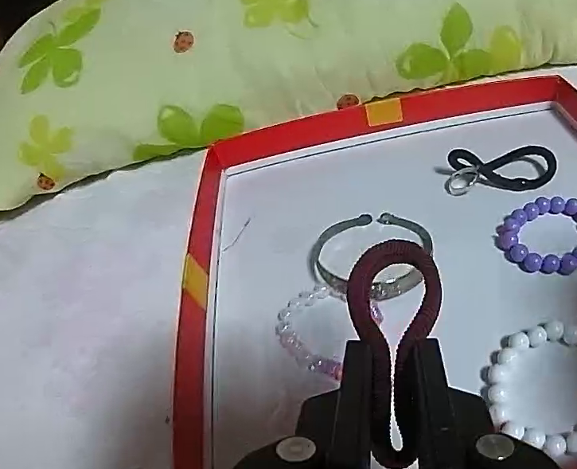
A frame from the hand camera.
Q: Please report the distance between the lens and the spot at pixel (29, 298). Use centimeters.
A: Looking through the camera, the spot at pixel (29, 298) is about 32.2 cm away.
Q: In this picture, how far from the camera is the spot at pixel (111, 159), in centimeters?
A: The spot at pixel (111, 159) appears at a camera distance of 40.2 cm.
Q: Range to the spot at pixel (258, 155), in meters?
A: Along the camera's viewing axis, the spot at pixel (258, 155) is 0.350 m out.
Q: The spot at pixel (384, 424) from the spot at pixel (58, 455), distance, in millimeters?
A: Measured in 3D, the distance from the spot at pixel (384, 424) to the spot at pixel (58, 455) is 200 mm.
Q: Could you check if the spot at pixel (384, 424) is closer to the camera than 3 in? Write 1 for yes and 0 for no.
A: 0
